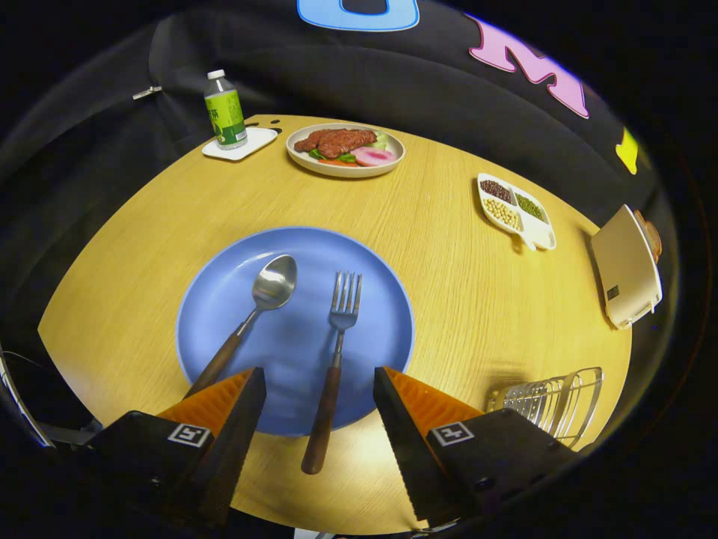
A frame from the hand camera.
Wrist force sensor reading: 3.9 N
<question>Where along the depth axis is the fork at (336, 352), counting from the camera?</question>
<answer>18.9 cm</answer>
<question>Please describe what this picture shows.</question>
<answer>A gripper is positioned over a wooden table that holds a blue plate with a spoon and a fork, a dish of food, a bottle, a divided tray, a cream-coloured appliance and a metal rack.</answer>
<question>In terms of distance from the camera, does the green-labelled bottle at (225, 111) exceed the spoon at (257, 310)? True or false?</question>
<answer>true</answer>
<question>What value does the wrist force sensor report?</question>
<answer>3.9 N</answer>
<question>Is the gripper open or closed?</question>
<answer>Open</answer>
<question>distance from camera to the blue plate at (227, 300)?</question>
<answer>20.3 cm</answer>
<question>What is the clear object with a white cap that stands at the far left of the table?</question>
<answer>A bottle</answer>
